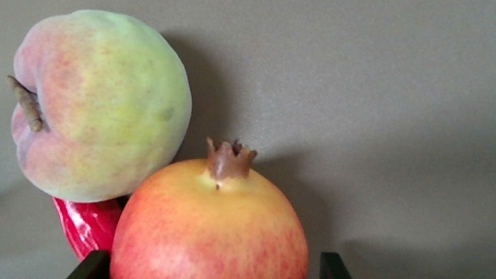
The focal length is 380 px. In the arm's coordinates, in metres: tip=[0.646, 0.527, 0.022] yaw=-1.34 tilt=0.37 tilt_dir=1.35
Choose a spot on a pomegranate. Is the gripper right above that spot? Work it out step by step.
Pomegranate: pixel (208, 250)
Going straight down, the gripper lands at: (220, 261)
Offset right in the picture ≈ 0.015 m (as if seen from straight overhead; perspective puts the point's pixel left of the landing spot)
Offset up in the picture ≈ 0.019 m
Picture right, in the arm's axes = (cos(yaw), sin(yaw)) = (cos(-1.34), sin(-1.34)) = (0.229, -0.973)
Picture up, in the arm's axes = (-sin(yaw), cos(yaw)) = (0.973, 0.229)
Move = offset right * picture right + offset up * picture up = 0.015 * (0.229, -0.973) + 0.019 * (0.973, 0.229) = (0.022, -0.010) m
Target = tip + move = (0.646, 0.527) + (0.022, -0.010) = (0.668, 0.517) m
Distance to move = sqrt(0.022^2 + (-0.010)^2) = 0.024 m
Lined up (within 0.02 m)? 0.024 >= 0.02, so no
